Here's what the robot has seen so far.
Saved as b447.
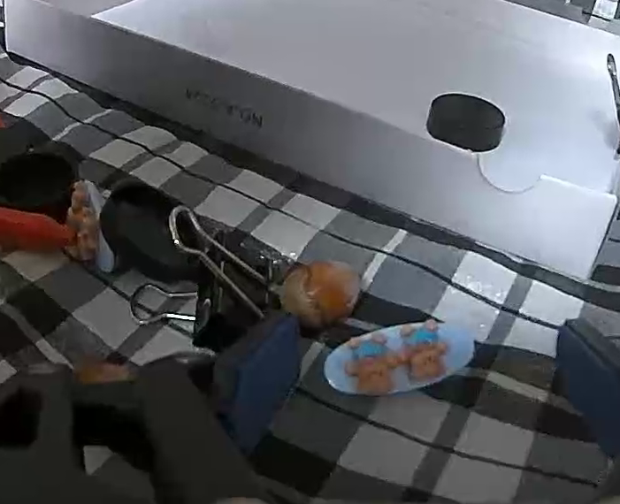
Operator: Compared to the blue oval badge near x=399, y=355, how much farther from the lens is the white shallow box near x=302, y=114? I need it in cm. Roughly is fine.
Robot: 7 centimetres.
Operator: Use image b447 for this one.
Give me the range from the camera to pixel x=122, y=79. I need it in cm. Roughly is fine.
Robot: 27 centimetres.
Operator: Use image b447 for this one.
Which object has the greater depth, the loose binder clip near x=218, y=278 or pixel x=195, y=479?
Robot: The loose binder clip near x=218, y=278.
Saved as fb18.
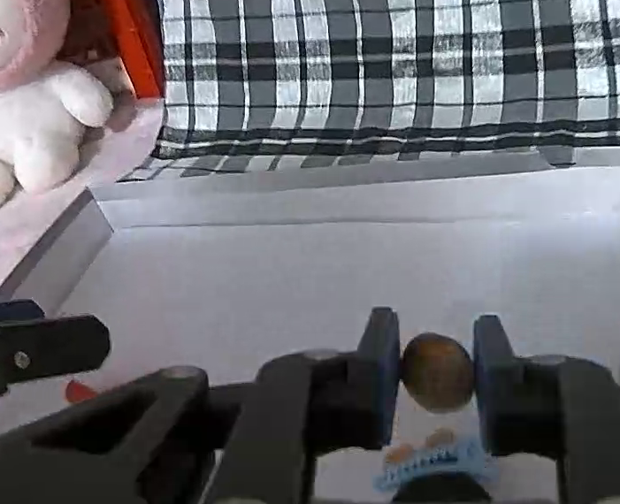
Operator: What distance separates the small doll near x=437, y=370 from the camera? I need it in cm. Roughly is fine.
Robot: 12 centimetres.
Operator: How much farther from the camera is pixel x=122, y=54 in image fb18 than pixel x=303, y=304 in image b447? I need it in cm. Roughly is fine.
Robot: 35 centimetres.
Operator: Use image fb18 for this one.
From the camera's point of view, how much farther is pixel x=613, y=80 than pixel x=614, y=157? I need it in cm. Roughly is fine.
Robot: 8 centimetres.
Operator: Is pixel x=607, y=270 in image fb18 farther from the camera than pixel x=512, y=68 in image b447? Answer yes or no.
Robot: No.
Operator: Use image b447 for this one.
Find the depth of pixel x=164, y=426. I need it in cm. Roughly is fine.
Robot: 8 centimetres.
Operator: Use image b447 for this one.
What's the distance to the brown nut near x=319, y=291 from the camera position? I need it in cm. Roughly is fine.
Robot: 18 centimetres.
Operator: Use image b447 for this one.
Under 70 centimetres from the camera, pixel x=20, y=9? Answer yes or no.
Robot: Yes.
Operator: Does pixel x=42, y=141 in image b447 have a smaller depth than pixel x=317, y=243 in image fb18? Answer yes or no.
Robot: Yes.
